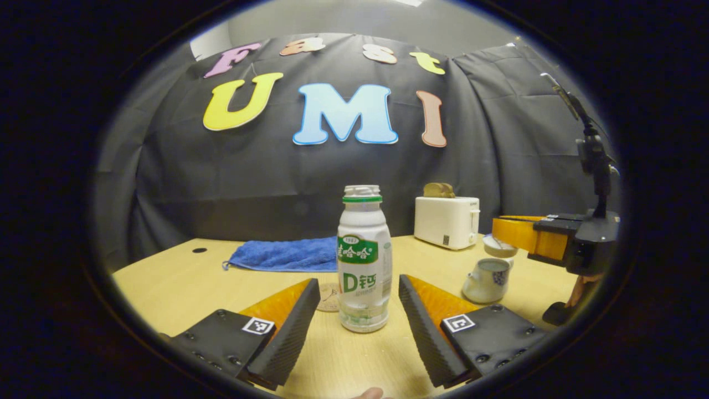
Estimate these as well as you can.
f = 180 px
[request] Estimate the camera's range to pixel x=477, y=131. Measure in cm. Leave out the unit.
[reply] 69.8
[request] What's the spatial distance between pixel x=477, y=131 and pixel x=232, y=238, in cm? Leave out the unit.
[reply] 122.9
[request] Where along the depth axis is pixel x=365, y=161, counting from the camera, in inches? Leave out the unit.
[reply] 22.4
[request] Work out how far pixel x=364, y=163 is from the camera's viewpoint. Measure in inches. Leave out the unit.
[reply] 22.4
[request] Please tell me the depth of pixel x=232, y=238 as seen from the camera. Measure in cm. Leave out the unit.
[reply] 52.7
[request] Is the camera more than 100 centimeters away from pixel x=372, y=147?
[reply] No.
